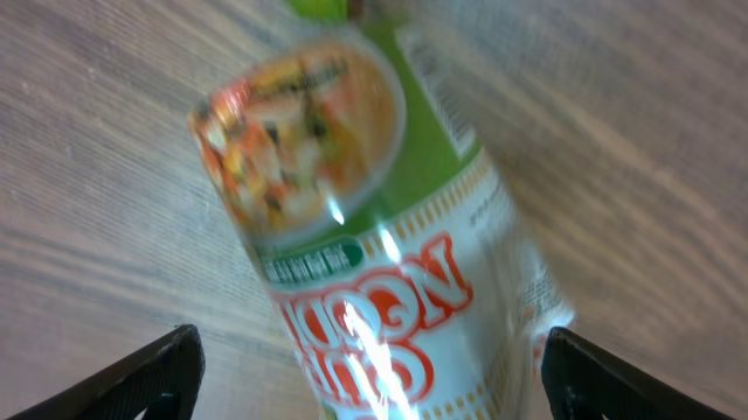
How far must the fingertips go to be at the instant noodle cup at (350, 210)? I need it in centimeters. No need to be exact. Approximately 3 cm
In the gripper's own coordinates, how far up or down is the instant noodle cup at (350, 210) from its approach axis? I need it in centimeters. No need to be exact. Up 3 cm
